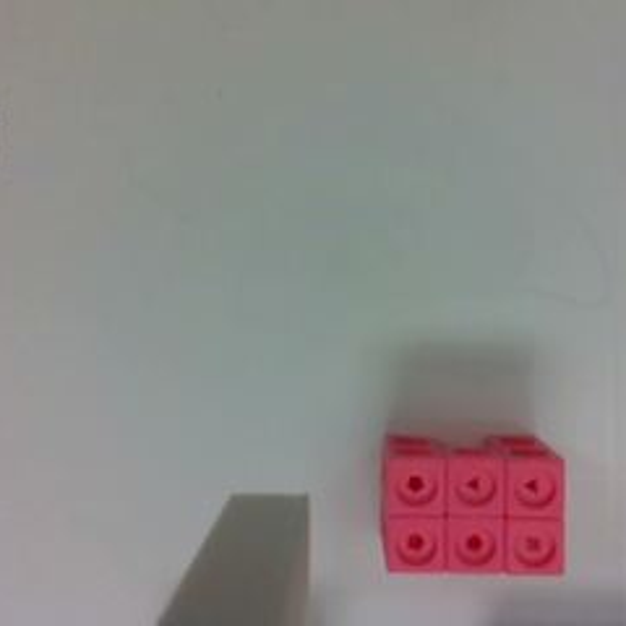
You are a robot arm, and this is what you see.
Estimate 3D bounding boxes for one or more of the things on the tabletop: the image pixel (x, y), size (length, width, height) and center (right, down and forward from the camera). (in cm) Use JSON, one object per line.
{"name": "pink plastic cube block", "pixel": [413, 468], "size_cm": [2.1, 2.0, 3.8], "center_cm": [3.4, 5.6, 28.3]}
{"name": "pink plastic cube block", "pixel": [536, 476], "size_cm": [2.1, 2.0, 3.8], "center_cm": [7.4, 5.5, 28.1]}

